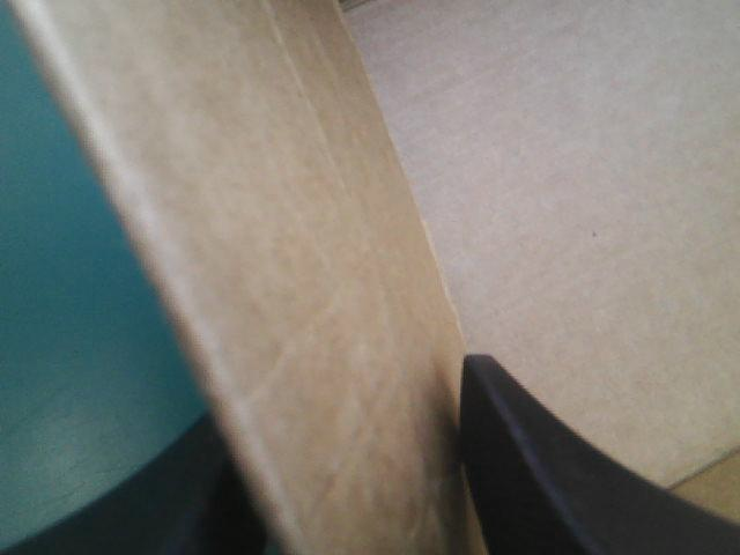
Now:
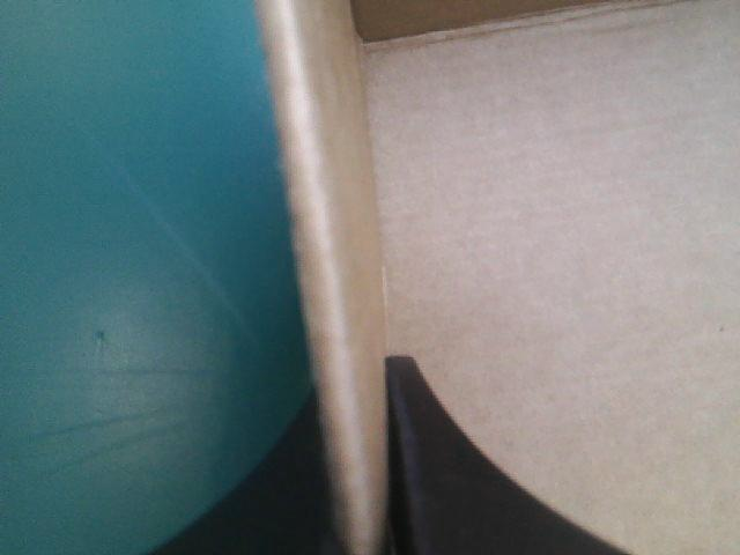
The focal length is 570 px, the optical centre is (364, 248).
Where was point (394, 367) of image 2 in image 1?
on the gripper
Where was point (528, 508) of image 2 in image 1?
on the gripper
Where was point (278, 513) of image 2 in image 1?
on the gripper
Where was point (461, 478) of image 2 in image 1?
on the gripper
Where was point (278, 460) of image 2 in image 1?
on the gripper
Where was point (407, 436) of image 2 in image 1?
on the gripper
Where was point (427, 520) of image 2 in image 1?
on the gripper
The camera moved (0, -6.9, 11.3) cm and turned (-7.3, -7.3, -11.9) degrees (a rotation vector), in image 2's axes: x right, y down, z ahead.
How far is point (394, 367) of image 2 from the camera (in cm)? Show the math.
Same point in image 1: it moves with the camera, so can't triangulate
Depth by eye ≈ 11.0 cm
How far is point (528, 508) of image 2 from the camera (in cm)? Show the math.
Same point in image 1: it moves with the camera, so can't triangulate
Depth by eye ≈ 6.6 cm
